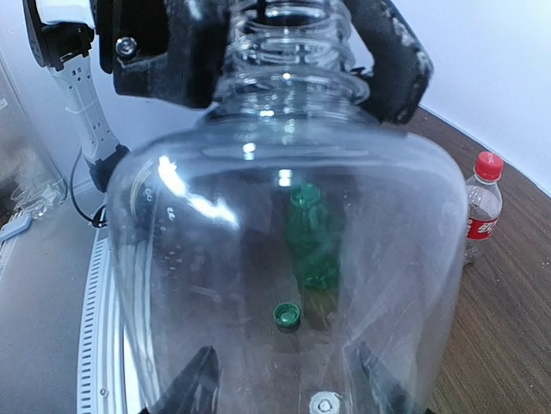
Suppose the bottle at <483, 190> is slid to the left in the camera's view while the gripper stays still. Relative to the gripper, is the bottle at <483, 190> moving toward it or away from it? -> toward it
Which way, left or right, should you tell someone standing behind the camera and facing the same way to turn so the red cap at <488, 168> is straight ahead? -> right
